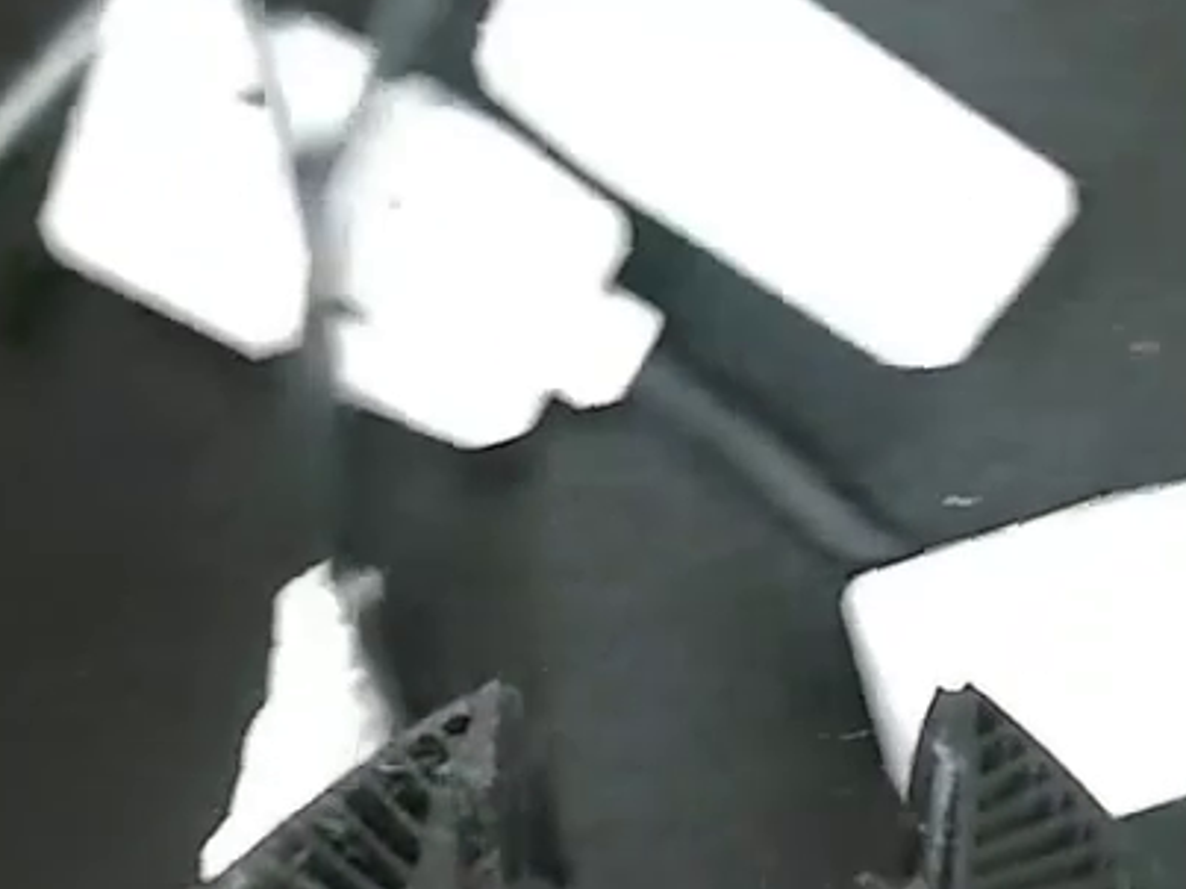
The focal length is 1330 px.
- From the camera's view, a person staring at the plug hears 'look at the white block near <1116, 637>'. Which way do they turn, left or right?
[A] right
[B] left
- A
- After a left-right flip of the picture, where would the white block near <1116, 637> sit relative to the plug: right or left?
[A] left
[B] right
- A
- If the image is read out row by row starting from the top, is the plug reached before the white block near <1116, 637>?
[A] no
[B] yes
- B
